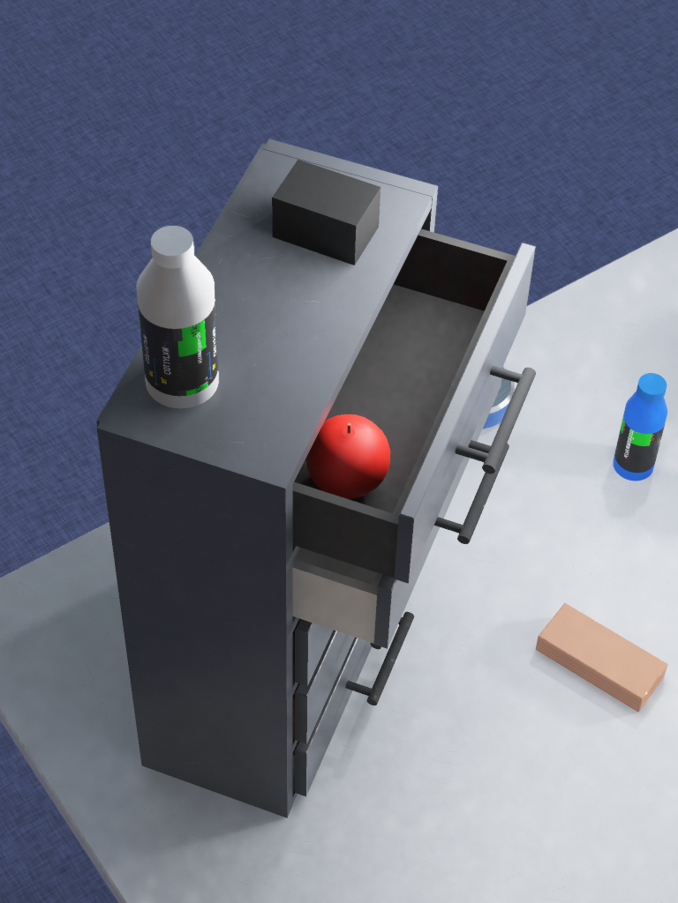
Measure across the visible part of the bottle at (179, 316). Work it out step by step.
Actual size ≈ 5.5 cm
Edges: (139, 319), (215, 314)
Apparent size = √((215 - 139)² + (319 - 314)²) = 76 px
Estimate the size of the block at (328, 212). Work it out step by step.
Actual size ≈ 9.1 cm
Edges: (273, 194), (376, 229)
Apparent size = √((376 - 273)² + (229 - 194)²) = 109 px
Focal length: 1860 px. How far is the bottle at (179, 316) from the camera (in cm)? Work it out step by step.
Depth = focal length × actual size / apparent size = 1860 × 5.5 / 76 = 134.6 cm
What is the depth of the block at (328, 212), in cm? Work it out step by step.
Depth = focal length × actual size / apparent size = 1860 × 9.1 / 109 = 155.3 cm
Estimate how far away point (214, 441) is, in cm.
140.8
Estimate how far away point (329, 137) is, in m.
3.702
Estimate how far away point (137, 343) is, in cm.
336.0
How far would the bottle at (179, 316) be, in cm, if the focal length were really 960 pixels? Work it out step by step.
Depth = focal length × actual size / apparent size = 960 × 5.5 / 76 = 69.5 cm
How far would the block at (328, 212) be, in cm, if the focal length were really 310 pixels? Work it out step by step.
Depth = focal length × actual size / apparent size = 310 × 9.1 / 109 = 25.9 cm
